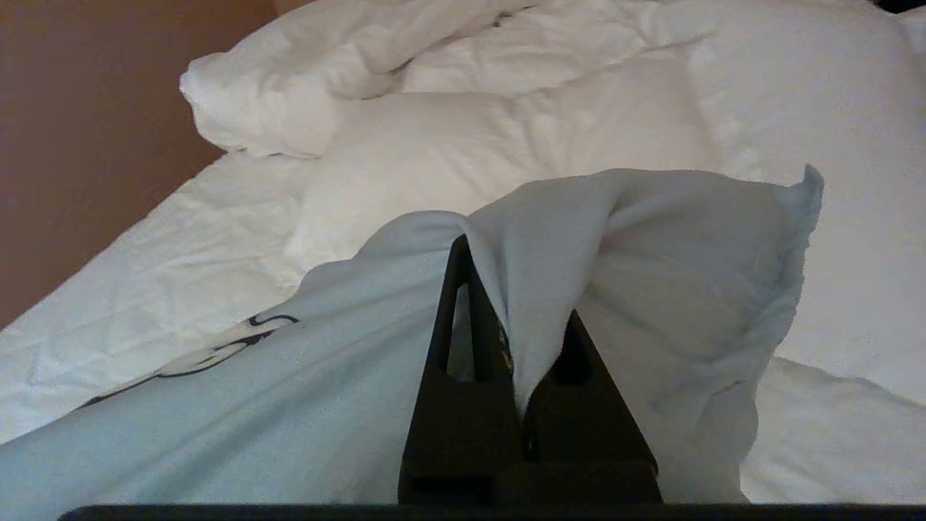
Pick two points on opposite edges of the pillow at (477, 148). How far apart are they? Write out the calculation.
Real size ≈ 67.4 cm
Opposite edges: (306, 191), (690, 97)
Apparent size = √((690 − 306)² + (191 − 97)²) = 395 px
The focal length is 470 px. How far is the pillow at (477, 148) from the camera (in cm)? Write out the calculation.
Distance from the camera = focal length × real size ÷ apparent size = 470 × 67.4 ÷ 395 = 80.2 cm
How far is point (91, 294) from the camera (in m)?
0.872
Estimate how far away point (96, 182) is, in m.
1.646
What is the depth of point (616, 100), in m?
0.723
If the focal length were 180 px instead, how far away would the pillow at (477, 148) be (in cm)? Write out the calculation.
Distance from the camera = focal length × real size ÷ apparent size = 180 × 67.4 ÷ 395 = 30.7 cm
